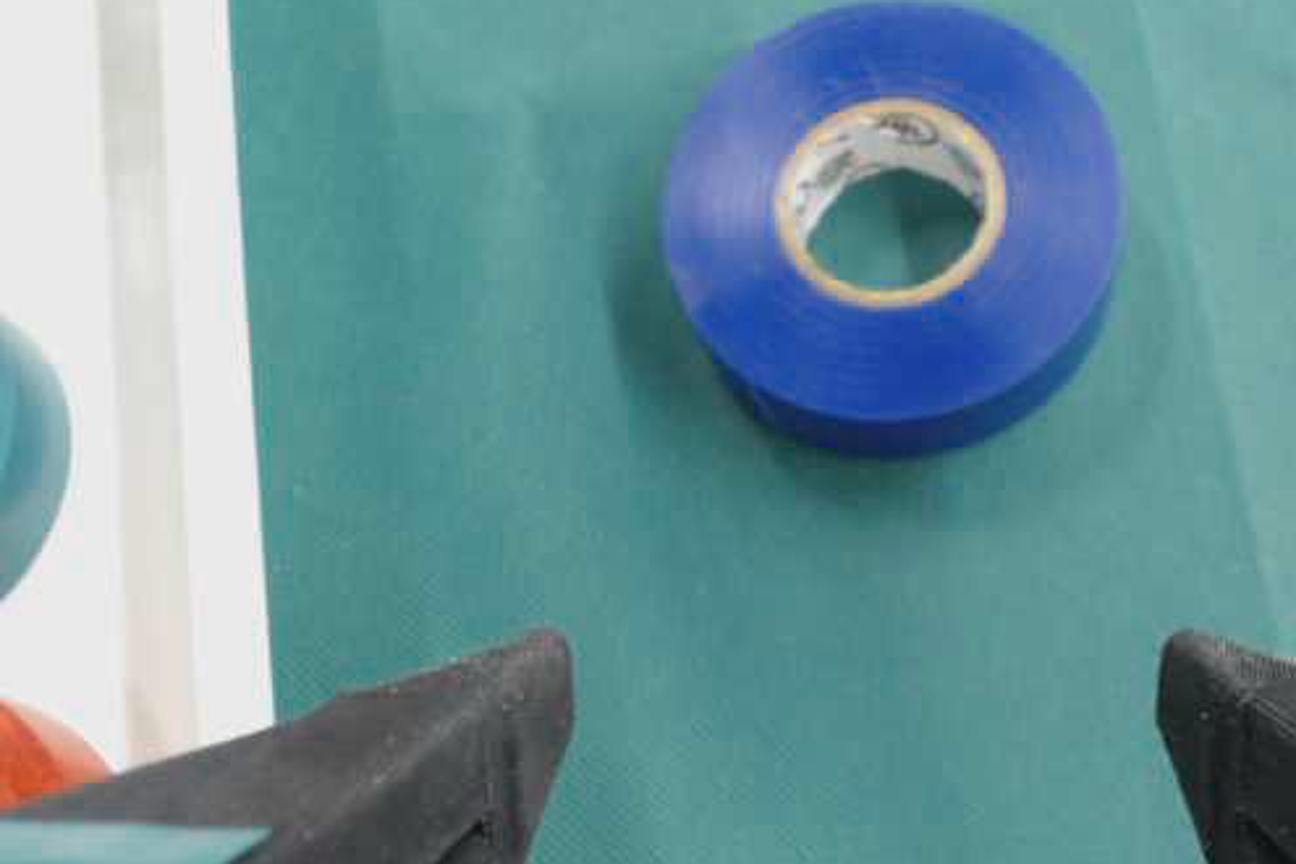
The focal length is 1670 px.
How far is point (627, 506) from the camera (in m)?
0.273
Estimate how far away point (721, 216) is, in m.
0.266
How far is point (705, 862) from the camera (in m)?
0.255
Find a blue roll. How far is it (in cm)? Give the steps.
Position in the image: (946, 92)
Edges: (663, 229), (1121, 229)
Size in pixels = 1121 − 663 = 458 px
True size ≈ 7.2 cm
Distance from the camera = focal length × true size ÷ size in pixels = 1670 × 7.2 ÷ 458 = 26.3 cm
